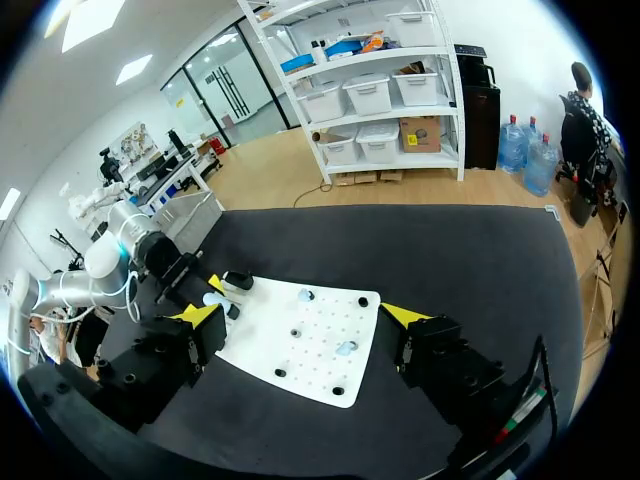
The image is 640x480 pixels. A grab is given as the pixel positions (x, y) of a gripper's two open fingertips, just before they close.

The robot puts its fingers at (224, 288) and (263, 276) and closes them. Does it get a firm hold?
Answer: No

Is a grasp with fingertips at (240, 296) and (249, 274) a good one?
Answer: Yes

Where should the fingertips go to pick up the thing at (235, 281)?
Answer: [[239, 266], [246, 302]]

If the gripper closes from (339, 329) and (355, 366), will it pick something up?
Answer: Yes

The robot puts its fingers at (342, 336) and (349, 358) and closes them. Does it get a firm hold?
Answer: Yes

